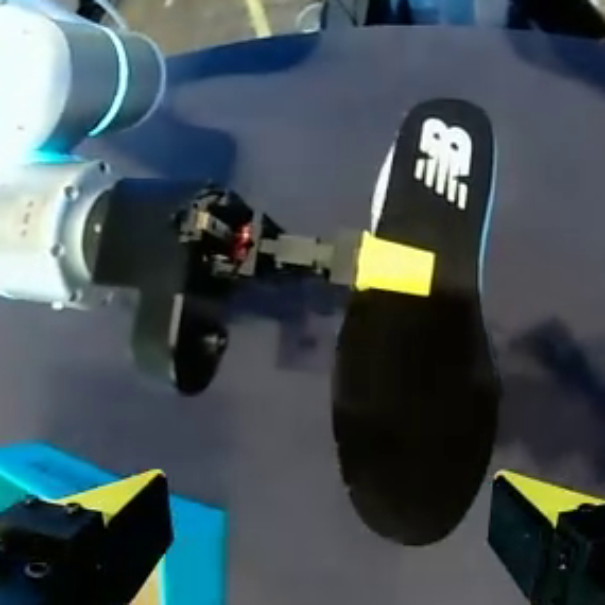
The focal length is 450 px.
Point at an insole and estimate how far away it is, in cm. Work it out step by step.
Position in the image: (419, 342)
Endpoints: (342, 323), (482, 323)
Apparent span = 482 - 342 = 140 px
True span ≈ 7.2 cm
Distance = focal length * true span / apparent span = 450 * 7.2 / 140 = 23.1 cm
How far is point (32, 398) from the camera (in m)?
0.61
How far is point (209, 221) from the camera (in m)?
0.18
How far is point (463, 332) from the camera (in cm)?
21.8
